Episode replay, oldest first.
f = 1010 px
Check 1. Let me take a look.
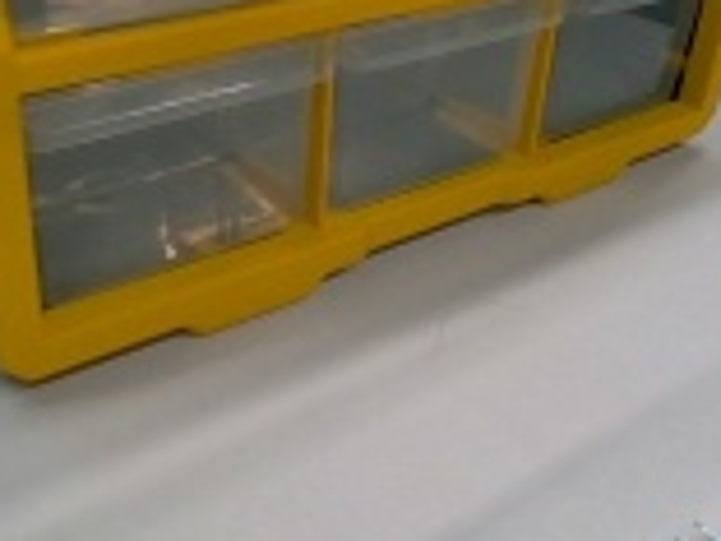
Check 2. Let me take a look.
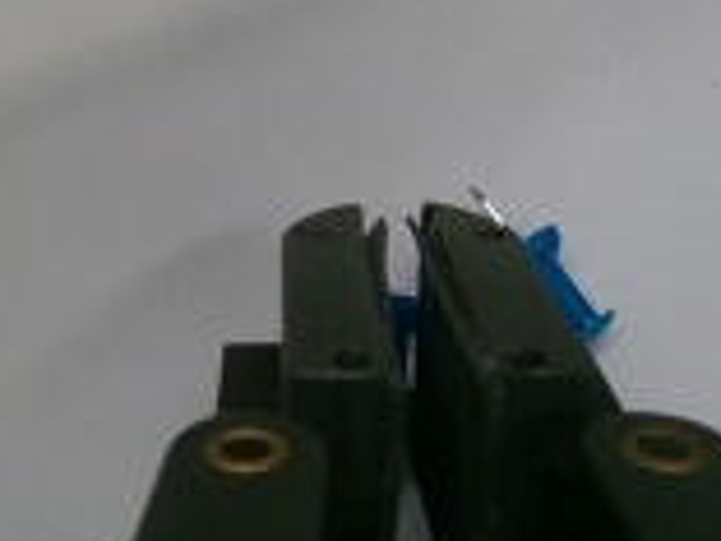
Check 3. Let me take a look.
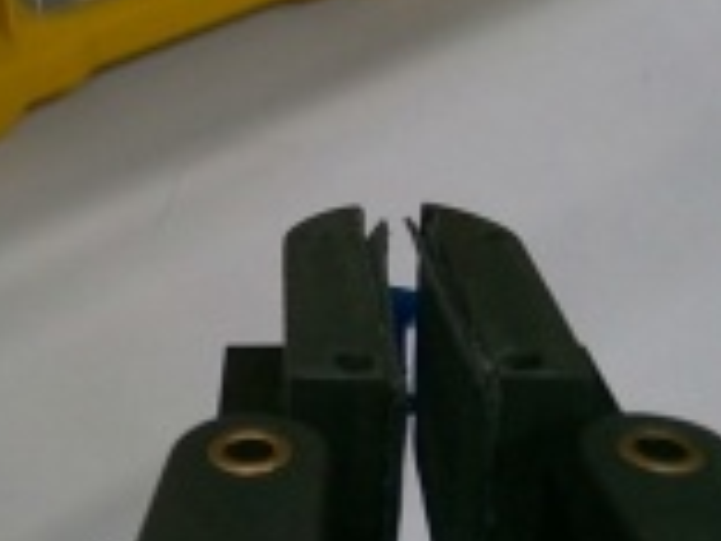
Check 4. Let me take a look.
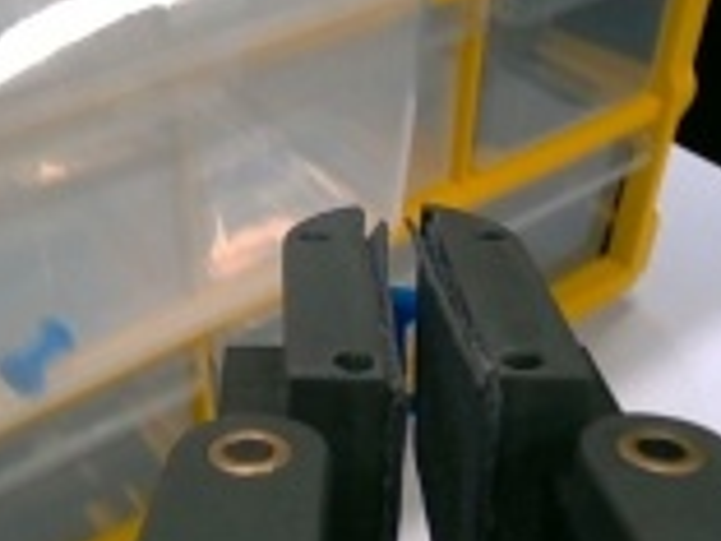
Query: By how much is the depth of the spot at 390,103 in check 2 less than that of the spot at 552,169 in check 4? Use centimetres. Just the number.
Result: 29.3
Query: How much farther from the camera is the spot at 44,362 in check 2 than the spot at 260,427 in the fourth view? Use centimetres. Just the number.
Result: 3.7
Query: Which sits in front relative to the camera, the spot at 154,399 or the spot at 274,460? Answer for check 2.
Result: spot at 274,460
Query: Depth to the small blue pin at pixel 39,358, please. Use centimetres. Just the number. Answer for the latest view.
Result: 17.2
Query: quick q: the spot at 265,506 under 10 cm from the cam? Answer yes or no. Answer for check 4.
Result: yes
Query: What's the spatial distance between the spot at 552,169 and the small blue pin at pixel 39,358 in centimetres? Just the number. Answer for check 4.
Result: 29.4
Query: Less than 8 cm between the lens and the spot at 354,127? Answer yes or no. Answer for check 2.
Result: no
